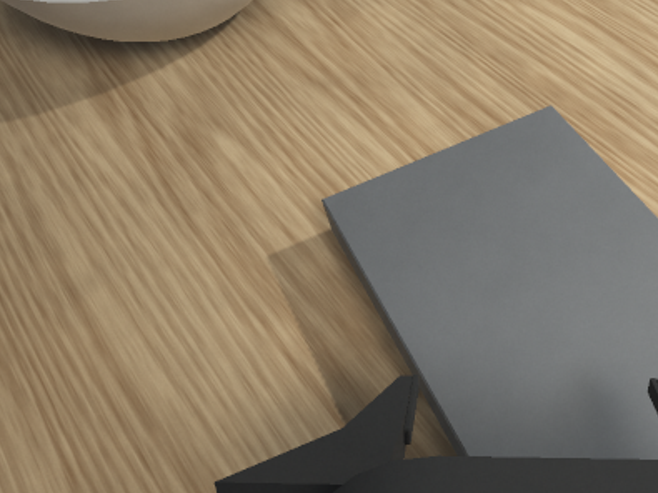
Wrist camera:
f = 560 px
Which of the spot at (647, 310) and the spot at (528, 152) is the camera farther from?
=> spot at (528, 152)
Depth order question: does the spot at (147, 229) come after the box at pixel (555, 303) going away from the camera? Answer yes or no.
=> Yes.
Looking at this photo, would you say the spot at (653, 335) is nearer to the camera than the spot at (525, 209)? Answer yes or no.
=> Yes.
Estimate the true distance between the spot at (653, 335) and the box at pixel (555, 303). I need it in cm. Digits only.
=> 3.6
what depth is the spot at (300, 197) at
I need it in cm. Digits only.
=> 27.4
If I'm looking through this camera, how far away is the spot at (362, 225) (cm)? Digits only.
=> 22.8
